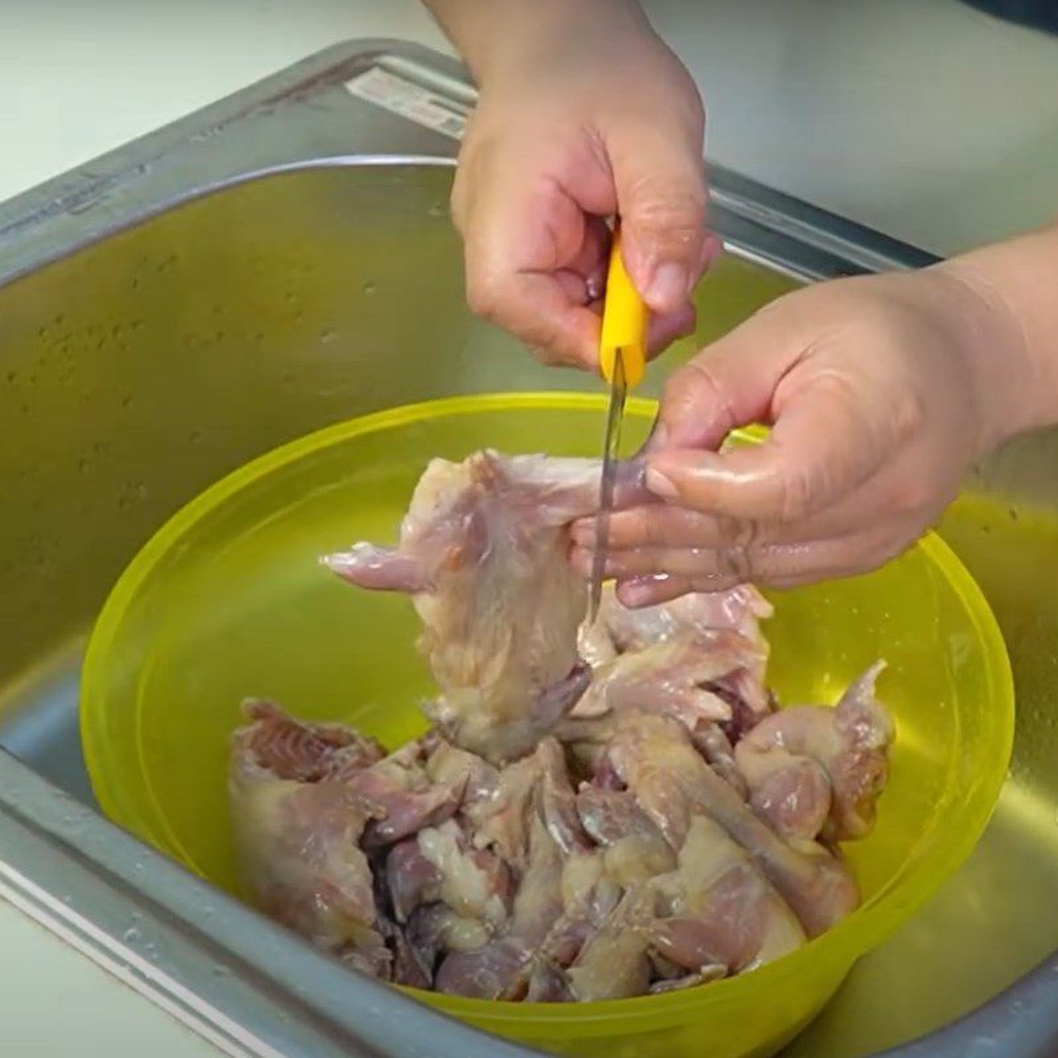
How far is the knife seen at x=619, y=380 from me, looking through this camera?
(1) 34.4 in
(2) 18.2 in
(1)
